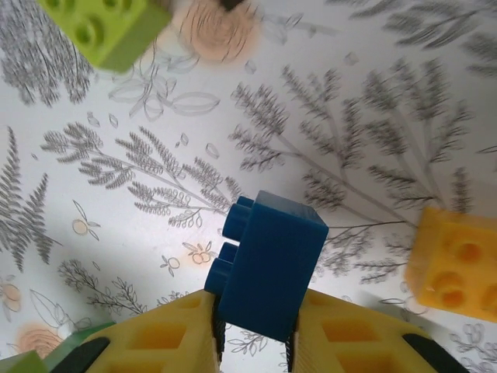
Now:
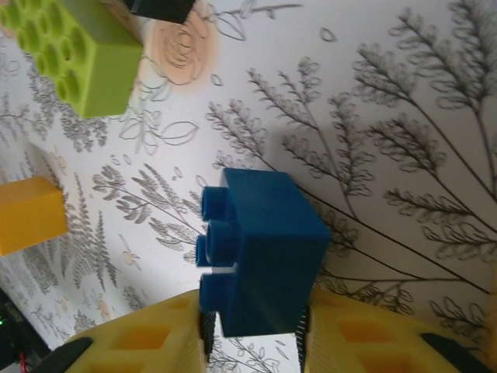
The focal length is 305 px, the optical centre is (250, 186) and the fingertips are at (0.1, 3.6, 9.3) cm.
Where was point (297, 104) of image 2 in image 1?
[320, 99]
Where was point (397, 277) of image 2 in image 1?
[366, 223]
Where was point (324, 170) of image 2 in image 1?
[330, 148]
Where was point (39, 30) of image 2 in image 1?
out of view
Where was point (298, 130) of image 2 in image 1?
[315, 119]
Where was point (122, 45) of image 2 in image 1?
[160, 10]
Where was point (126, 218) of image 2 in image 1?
[92, 183]
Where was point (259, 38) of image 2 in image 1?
[298, 46]
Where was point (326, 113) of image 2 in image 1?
[339, 110]
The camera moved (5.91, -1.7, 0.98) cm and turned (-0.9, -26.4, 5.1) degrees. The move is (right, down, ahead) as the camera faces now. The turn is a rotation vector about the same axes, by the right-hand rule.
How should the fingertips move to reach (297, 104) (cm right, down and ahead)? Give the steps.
Match in image 1: (320, 99)
Lens distortion: small
Corrected for the turn = (320, 99) rotated by (0.9, 26.4, -5.1) degrees = (489, 56)
Shift in x = 489 - 297 = 192 px
Pixels from centre = 489 - 250 = 239 px
Depth = (focal length * move right - pixels from centre * move ahead) / shift = (305 * 5.91 - 239 * 0.98) / 192 = (1802.55 - 234.22) / 192 = 1568.33 / 192 = 8.2 cm
Right of the camera = (x - centre x) * depth / focal length = (297 - 250) * 8.2 / 305 = 1.3 cm
Down from the camera = (y - centre y) * depth / focal length = (104 - 186) * 8.2 / 305 = -2.2 cm
Offset = (right, down, depth) - fingertips = (1.3, -2.2, 8.2) - (0.1, 3.6, 9.3) = (1.2, -5.8, -1.1) cm
Between the fingers? no
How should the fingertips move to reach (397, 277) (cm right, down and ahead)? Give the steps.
Match in image 1: (366, 223)
Lens distortion: small
Corrected for the turn = (366, 223) rotated by (0.9, 26.4, -5.1) degrees = (583, 209)
Shift in x = 583 - 397 = 186 px
Pixels from centre = 583 - 250 = 333 px
Depth = (focal length * move right - pixels from centre * move ahead) / shift = (305 * 5.91 - 333 * 0.98) / 186 = (1802.55 - 326.34) / 186 = 1476.21 / 186 = 7.9 cm
Right of the camera = (x - centre x) * depth / focal length = (397 - 250) * 7.9 / 305 = 3.8 cm
Down from the camera = (y - centre y) * depth / focal length = (277 - 186) * 7.9 / 305 = 2.4 cm
Offset = (right, down, depth) - fingertips = (3.8, 2.4, 7.9) - (0.1, 3.6, 9.3) = (3.7, -1.2, -1.4) cm
Between the fingers? maybe
